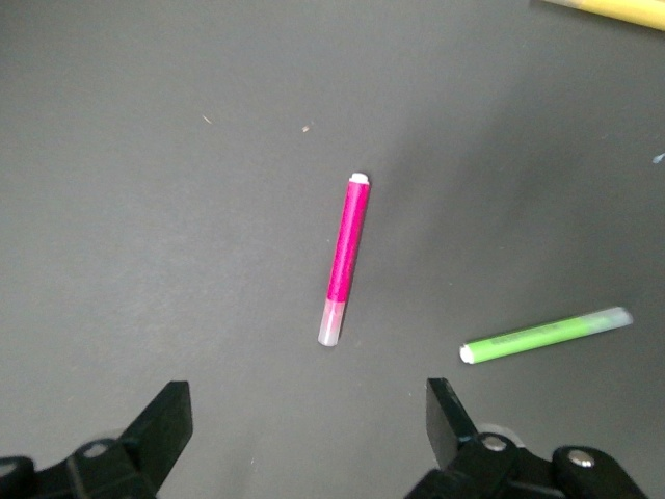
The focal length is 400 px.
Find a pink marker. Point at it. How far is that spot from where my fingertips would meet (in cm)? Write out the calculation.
Where the fingertips would meet: pixel (310, 406), depth ≈ 16.4 cm
Pink marker: pixel (358, 182), depth ≈ 30.4 cm
Forward = object depth - fingertip depth = 30.4 - 16.4 = 14.0 cm
Right of the fingertips ≈ 2.8 cm
Down from the fingertips ≈ -11.6 cm
Total distance = sqrt(forward^2 + right^2 + down^2) = sqrt(14.0^2 + 2.8^2 + (-11.6)^2) = 18.4 cm
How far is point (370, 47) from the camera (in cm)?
29.7
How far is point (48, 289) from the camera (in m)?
0.32
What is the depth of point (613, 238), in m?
0.32
